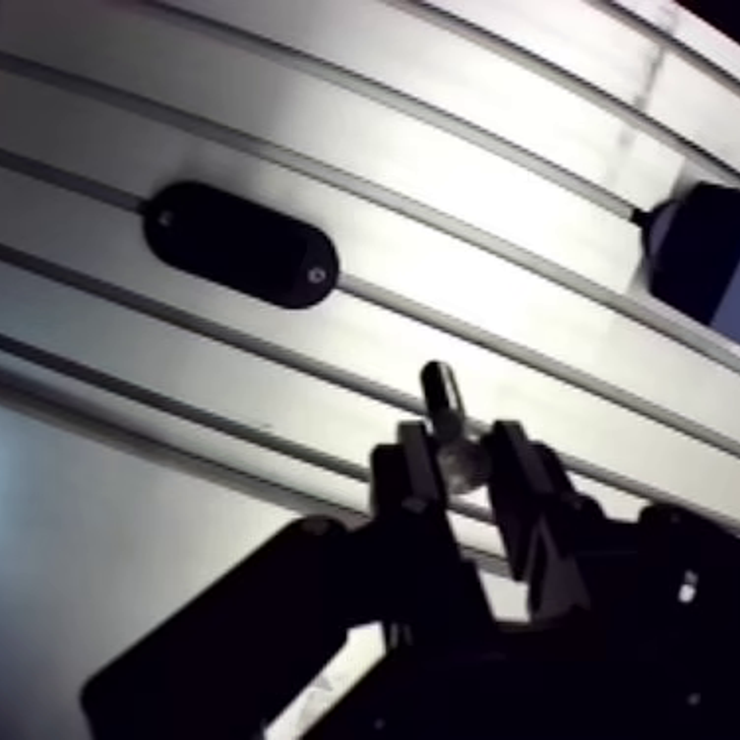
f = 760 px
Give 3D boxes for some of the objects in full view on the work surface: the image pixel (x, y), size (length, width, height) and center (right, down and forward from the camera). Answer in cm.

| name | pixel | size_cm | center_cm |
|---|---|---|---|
| black oval plate | [215, 235] | [10.2, 4.2, 2.4] | [-6.4, -6.4, 37.3] |

